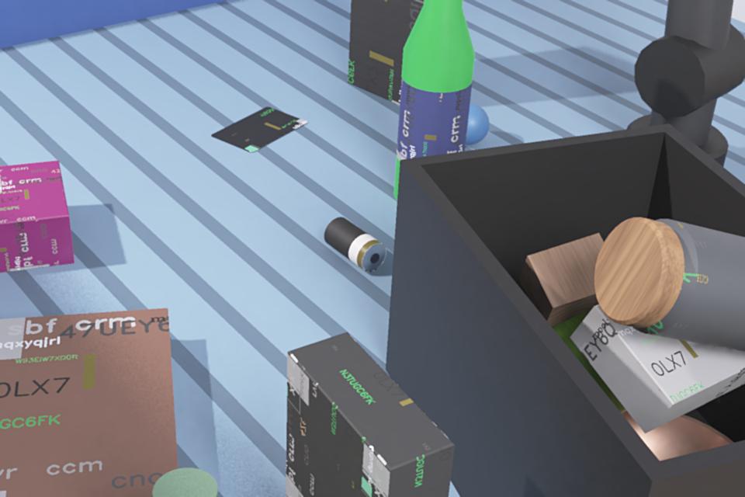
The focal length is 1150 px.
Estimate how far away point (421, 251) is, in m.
0.717
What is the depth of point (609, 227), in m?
0.809
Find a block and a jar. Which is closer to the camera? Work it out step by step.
Block: at (563, 279), depth ≈ 68.4 cm
Jar: at (674, 281), depth ≈ 58.4 cm
Depths: 58.4 < 68.4
Answer: jar
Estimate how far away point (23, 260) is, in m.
0.897
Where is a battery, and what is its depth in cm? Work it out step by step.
Pixel: (355, 244)
Edge pixels: (327, 225), (382, 263)
Apparent size = √((382 - 327)² + (263 - 225)²) = 67 px
Actual size ≈ 5.6 cm
Distance from the camera = focal length · actual size / apparent size = 1150 · 5.6 / 67 = 96.1 cm
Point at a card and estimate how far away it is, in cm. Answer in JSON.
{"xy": [259, 129], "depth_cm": 112.3}
